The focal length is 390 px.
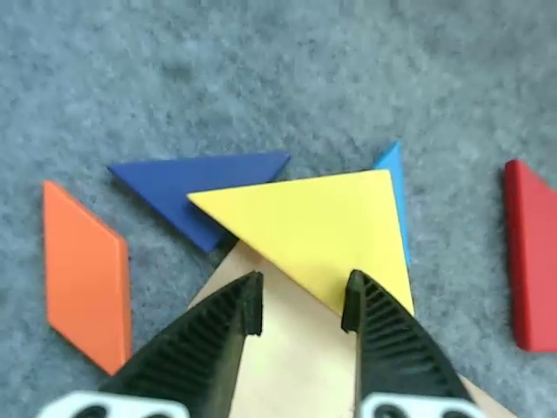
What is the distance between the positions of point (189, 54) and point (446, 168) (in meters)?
0.107

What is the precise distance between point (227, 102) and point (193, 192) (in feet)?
0.125

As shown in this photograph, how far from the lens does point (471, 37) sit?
15.6cm

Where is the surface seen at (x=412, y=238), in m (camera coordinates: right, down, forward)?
(0.046, 0.011, 0.146)

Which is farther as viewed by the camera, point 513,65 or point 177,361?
point 513,65

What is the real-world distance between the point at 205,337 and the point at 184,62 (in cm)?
10.5

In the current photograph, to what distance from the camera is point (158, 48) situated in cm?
14.9

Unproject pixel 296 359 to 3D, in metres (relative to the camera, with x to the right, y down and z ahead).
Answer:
(0.003, 0.052, 0.137)

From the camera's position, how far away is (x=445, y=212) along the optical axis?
147 mm

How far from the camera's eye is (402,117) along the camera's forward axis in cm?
15.1

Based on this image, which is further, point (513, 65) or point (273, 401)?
point (513, 65)

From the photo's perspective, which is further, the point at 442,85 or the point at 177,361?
the point at 442,85

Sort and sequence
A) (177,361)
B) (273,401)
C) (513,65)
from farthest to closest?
(513,65), (273,401), (177,361)

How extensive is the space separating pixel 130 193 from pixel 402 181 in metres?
0.101

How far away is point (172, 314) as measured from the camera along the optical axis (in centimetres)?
13.9

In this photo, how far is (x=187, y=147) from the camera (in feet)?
0.479

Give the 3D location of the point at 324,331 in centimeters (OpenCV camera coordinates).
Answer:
(1.2, 4.2, 13.6)

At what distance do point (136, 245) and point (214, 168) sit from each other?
4.0 cm

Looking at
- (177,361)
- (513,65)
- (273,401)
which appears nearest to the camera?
(177,361)

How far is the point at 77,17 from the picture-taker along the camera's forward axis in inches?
5.87

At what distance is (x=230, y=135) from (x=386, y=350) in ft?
0.309

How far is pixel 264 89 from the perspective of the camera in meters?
0.149

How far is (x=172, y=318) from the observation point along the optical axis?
0.457ft
